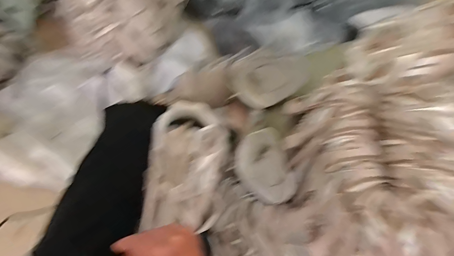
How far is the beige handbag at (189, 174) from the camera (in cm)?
40.4
